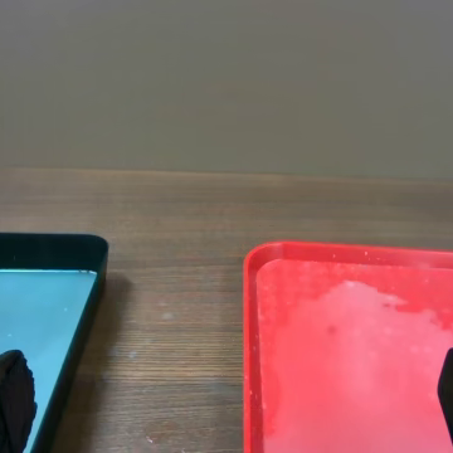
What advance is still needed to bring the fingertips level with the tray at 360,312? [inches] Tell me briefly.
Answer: Still 8.7 in.
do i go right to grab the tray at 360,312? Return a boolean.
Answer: true
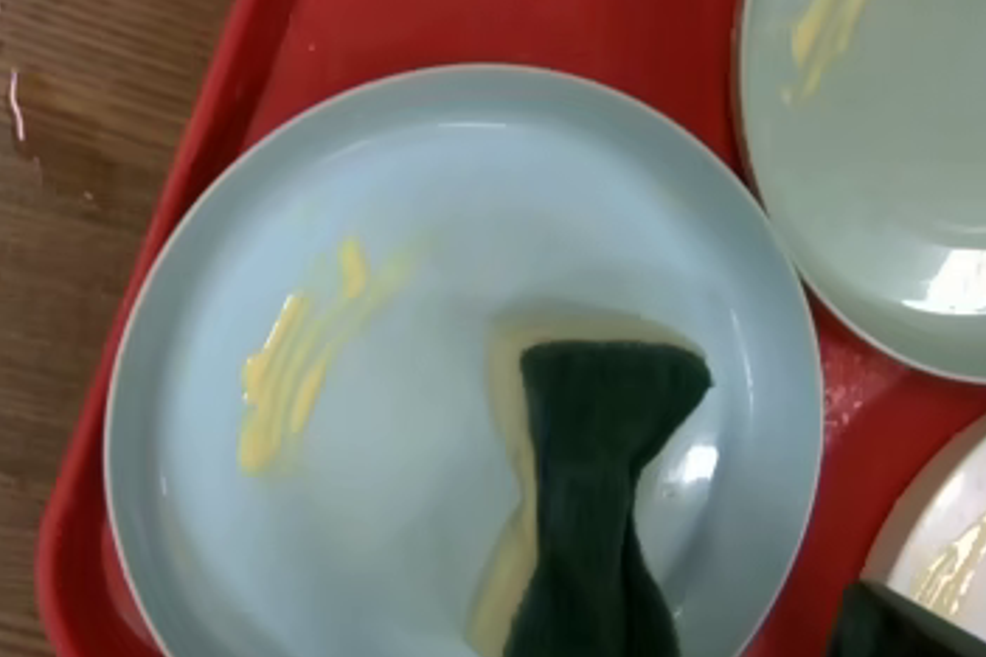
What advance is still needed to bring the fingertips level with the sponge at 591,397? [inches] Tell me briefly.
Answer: Still 4.6 in.
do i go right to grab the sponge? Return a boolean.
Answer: true
